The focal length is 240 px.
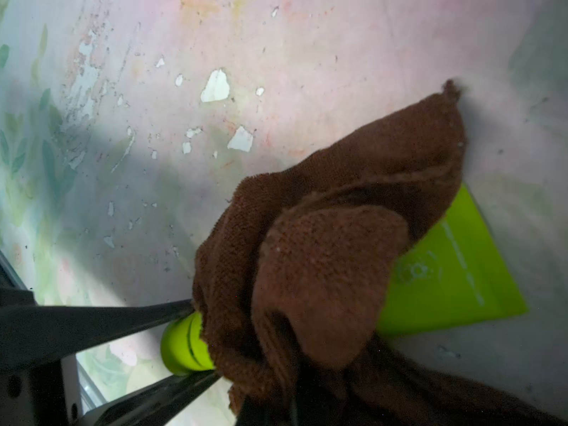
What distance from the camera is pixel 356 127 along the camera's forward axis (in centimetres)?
10.8

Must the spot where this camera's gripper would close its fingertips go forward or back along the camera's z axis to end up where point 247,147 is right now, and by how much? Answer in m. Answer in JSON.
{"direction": "forward", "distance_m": 0.038}

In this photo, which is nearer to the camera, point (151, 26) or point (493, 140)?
point (493, 140)

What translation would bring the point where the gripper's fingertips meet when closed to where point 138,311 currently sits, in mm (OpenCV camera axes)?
(-66, -8, 18)

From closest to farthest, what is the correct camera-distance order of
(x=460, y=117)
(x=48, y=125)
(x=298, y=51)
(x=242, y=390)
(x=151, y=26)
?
1. (x=242, y=390)
2. (x=460, y=117)
3. (x=298, y=51)
4. (x=151, y=26)
5. (x=48, y=125)

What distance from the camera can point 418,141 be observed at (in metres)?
0.09

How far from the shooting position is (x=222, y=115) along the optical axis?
0.14 m

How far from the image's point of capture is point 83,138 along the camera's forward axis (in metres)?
0.20

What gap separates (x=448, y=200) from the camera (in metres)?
0.09

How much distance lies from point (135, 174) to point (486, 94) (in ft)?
0.66

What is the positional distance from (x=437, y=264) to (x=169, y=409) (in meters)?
0.12

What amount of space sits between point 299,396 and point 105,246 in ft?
0.65

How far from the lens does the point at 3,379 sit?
68 millimetres

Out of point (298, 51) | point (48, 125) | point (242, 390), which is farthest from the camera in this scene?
point (48, 125)

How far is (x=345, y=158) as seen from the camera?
91 mm

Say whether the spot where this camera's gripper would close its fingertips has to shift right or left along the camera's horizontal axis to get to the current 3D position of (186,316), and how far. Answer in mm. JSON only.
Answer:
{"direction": "left", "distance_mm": 48}

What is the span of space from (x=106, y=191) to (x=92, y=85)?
0.09 meters

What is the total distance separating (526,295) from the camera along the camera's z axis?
0.09 metres

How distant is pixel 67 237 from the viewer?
0.720ft

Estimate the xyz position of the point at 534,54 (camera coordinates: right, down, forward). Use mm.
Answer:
(82, -49, 85)

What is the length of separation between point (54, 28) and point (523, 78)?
0.36m

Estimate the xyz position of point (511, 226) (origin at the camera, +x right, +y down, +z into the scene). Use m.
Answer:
(0.078, 0.004, 0.087)

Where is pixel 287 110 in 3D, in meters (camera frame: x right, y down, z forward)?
(0.002, -0.048, 0.122)

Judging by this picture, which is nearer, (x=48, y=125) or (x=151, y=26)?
(x=151, y=26)

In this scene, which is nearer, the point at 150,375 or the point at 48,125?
the point at 150,375

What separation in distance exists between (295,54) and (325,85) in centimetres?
2.3

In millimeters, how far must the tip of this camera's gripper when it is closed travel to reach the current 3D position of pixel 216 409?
85
